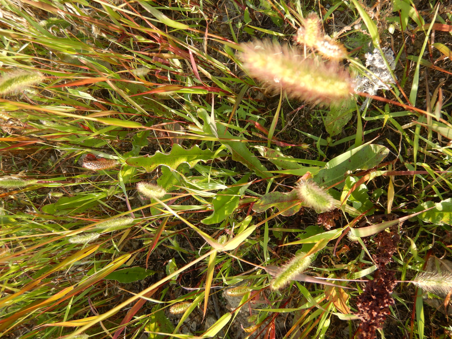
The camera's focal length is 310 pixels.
the broad green leaf @ column 173, row 158 distance from the green seed head bristle @ column 291, row 270:
14.2 centimeters
the broad green leaf @ column 173, row 158 range from camera:
28.3 centimeters
pixel column 237, row 13 compared to pixel column 333, row 90, nearer:
Pixel column 333, row 90
depth of the green seed head bristle @ column 291, row 270:
21.3 centimeters
camera depth of pixel column 243, row 196:
27.8 centimeters
pixel column 137, row 104 / pixel column 333, row 90 distance:
20.8 centimeters
